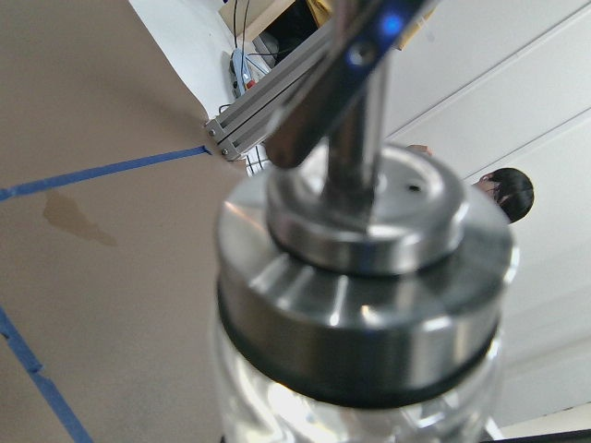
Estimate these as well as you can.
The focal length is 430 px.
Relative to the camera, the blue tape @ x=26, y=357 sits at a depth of 28.7 cm.
